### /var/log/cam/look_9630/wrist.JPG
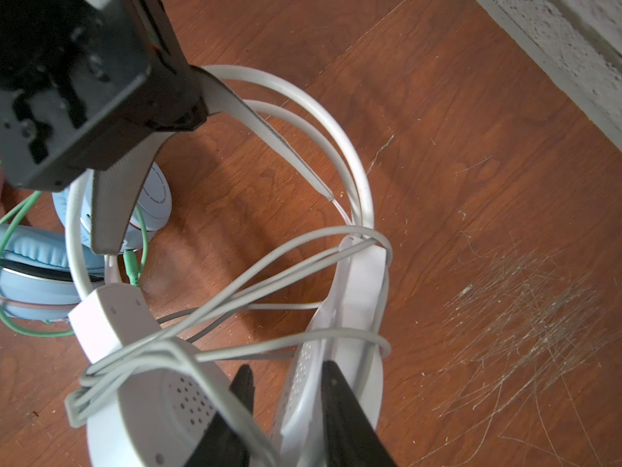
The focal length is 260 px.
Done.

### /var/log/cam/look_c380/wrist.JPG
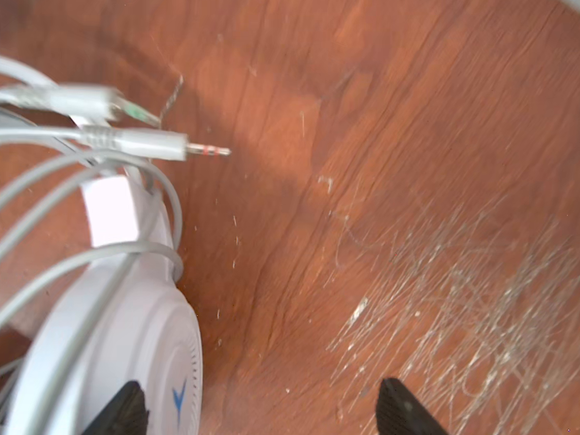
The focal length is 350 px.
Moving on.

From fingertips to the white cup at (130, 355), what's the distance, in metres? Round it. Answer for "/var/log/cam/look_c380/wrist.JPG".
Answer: Approximately 0.04 meters.
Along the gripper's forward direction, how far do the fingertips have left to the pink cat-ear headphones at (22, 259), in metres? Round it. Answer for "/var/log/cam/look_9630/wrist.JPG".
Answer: Roughly 0.09 meters ahead of the tips.
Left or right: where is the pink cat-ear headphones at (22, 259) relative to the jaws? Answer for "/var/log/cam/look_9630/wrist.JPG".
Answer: Left for the pink cat-ear headphones at (22, 259).
